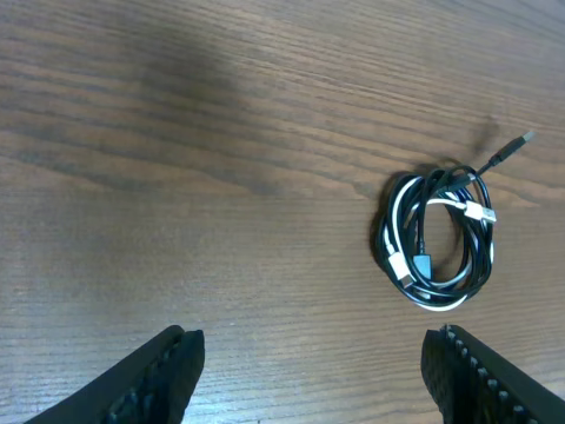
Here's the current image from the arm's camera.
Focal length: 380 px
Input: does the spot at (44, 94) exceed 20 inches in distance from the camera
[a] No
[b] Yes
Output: [a] No
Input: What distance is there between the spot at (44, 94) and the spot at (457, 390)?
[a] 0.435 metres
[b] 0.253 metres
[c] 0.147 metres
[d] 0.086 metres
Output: [b] 0.253 metres
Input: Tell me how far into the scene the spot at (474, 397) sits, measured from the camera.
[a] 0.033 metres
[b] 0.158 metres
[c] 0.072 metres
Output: [c] 0.072 metres
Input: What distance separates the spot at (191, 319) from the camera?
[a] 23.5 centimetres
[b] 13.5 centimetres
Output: [a] 23.5 centimetres
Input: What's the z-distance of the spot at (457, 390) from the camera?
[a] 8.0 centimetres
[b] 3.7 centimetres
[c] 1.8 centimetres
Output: [a] 8.0 centimetres
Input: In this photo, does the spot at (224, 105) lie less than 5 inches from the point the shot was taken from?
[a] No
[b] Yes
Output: [a] No
